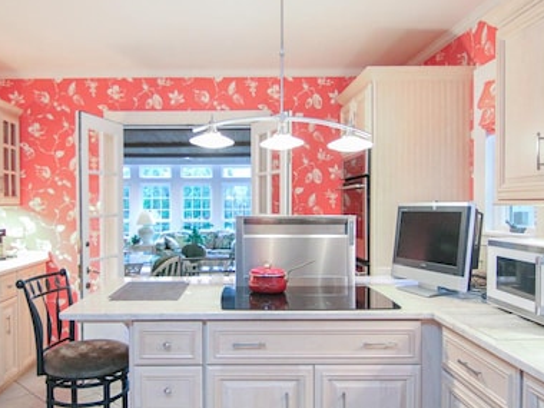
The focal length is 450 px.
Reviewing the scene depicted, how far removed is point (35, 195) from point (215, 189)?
6.21 m

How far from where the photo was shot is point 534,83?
1.78 m

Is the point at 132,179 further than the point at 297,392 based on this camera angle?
Yes

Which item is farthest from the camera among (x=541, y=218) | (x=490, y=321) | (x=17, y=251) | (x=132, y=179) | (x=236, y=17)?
(x=132, y=179)

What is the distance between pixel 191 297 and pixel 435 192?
176cm

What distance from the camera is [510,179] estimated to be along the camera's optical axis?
76.0 inches

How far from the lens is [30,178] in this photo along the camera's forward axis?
12.3 feet

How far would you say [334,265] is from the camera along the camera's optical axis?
7.89 ft

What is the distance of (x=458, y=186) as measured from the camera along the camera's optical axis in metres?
3.00

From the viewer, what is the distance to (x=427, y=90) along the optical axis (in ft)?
9.77

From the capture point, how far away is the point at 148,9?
2.58 metres

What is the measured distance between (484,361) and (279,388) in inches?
30.2

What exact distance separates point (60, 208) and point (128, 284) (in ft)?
5.78

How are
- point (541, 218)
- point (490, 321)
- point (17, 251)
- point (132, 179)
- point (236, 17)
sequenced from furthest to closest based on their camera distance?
point (132, 179) > point (17, 251) > point (236, 17) > point (541, 218) > point (490, 321)

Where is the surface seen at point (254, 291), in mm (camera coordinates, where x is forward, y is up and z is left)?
(2172, -425, 91)

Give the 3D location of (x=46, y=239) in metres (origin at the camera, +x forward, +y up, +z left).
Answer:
(3.73, -0.31, 1.95)

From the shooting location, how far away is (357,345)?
1872 millimetres

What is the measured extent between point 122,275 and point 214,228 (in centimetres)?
618

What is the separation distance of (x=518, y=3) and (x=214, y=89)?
2.48m

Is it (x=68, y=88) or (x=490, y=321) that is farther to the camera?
(x=68, y=88)

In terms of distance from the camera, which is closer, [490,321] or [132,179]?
[490,321]

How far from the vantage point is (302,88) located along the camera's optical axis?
12.8 ft

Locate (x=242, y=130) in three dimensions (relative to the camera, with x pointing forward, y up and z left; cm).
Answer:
(728, 117, 49)
